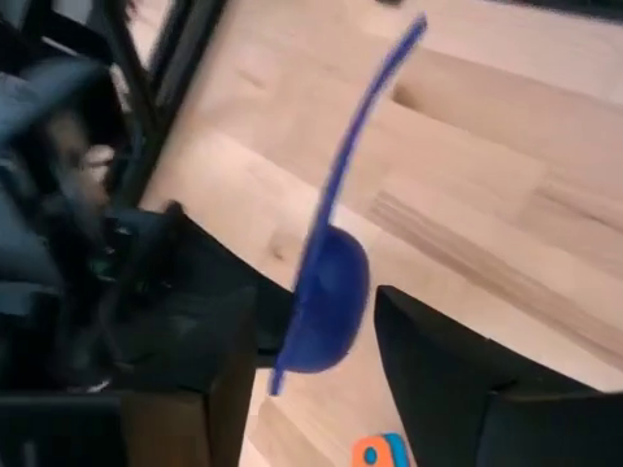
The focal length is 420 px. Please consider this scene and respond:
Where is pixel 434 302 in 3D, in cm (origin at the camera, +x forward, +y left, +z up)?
(31.4, -8.9, -5.1)

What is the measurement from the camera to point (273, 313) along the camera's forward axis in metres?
0.152

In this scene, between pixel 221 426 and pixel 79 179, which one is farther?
pixel 79 179

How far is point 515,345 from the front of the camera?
11.08 inches

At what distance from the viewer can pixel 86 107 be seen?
13.0cm

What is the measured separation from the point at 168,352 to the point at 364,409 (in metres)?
0.296

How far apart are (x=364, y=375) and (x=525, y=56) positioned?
0.260 metres

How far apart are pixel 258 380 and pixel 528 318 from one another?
235mm

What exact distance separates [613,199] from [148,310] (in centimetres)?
27.0

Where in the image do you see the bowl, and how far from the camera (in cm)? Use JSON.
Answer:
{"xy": [329, 293], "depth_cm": 13.0}

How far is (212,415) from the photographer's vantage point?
0.060m

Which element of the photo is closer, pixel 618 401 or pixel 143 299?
pixel 618 401

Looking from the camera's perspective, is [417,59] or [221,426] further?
[417,59]

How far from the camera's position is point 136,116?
0.474 meters

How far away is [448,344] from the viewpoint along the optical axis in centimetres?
7.5

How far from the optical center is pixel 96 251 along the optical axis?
14.1 centimetres

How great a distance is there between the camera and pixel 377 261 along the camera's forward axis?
1.121 feet

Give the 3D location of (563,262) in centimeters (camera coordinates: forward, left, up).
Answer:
(27.3, -15.8, -1.8)
